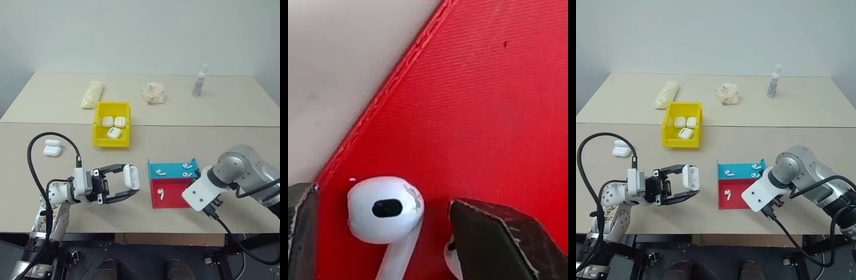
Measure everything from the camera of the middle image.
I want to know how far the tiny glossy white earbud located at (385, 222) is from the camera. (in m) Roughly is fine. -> ~0.10 metres.
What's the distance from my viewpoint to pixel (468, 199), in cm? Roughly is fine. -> ~11 centimetres.
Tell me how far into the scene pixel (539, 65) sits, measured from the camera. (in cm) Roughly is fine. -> ~11 centimetres.
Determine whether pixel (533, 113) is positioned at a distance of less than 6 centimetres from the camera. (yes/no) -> No.
